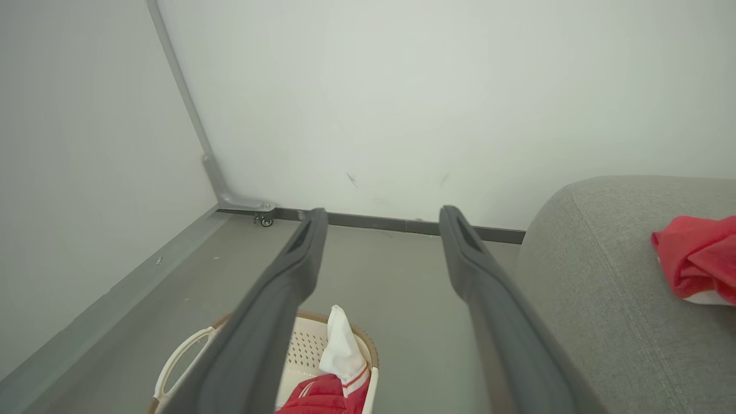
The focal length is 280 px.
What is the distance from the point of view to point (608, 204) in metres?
0.360

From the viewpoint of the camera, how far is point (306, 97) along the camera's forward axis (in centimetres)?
76.8

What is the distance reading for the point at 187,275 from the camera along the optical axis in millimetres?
832

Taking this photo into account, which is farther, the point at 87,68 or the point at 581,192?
the point at 87,68

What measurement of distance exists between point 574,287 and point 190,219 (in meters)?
0.988

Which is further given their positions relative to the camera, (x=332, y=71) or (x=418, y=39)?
(x=332, y=71)

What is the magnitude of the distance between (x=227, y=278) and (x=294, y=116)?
499 mm

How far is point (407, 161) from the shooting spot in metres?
0.784

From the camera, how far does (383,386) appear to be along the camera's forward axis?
535 millimetres

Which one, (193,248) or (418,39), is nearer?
(418,39)

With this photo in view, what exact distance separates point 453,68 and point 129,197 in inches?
33.63

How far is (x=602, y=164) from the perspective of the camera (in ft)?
2.114

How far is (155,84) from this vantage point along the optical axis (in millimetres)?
764

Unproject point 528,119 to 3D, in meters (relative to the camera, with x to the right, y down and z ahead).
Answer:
(0.365, -0.196, 0.641)

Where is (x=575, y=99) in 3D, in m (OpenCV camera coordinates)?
(0.442, -0.224, 0.591)

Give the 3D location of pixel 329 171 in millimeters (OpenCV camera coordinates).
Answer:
(-114, -104, 875)

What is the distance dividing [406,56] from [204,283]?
798mm

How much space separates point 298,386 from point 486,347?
567mm

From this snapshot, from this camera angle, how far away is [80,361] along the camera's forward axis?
0.621m

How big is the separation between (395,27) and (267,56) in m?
0.345

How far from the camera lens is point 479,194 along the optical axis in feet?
2.547

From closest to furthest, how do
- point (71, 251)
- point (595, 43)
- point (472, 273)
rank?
point (472, 273) < point (595, 43) < point (71, 251)

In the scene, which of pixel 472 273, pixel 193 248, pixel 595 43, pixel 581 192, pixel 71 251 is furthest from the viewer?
pixel 193 248
